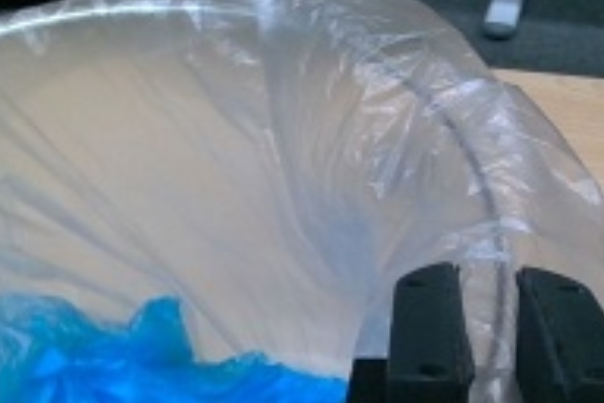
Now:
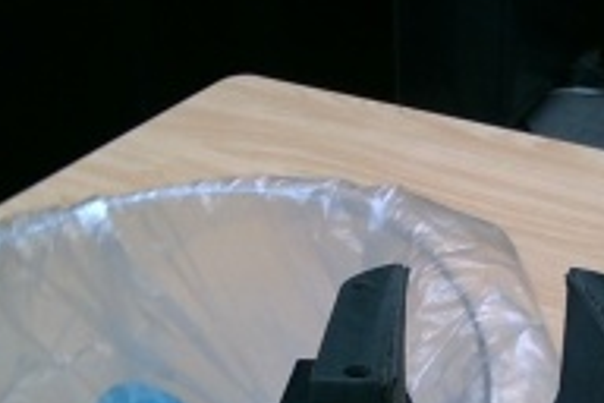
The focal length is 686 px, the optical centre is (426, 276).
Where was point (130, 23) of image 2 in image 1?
out of view
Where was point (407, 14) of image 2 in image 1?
out of view
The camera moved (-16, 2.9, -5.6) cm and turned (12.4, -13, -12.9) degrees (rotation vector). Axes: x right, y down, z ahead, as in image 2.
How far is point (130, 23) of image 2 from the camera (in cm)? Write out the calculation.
Same point in image 1: out of view, so can't triangulate
Depth by eye ≈ 132.4 cm
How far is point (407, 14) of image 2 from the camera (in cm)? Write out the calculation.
Same point in image 1: out of view, so can't triangulate
Depth by eye ≈ 155.5 cm
